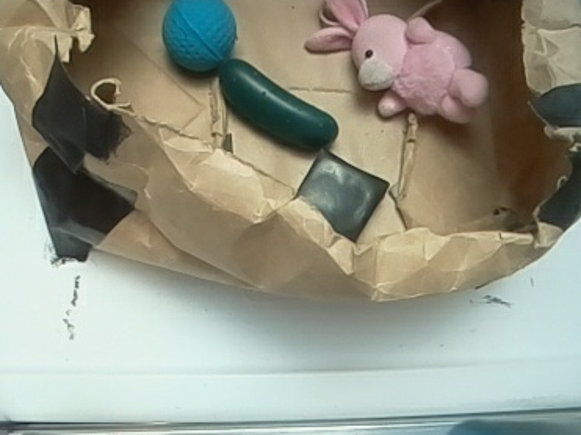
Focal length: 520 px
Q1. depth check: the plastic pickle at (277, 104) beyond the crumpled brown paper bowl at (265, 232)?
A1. Yes.

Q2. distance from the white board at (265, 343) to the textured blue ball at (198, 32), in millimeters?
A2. 170

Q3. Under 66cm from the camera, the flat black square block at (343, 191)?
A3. Yes.

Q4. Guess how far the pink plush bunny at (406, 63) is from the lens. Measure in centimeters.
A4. 29.1

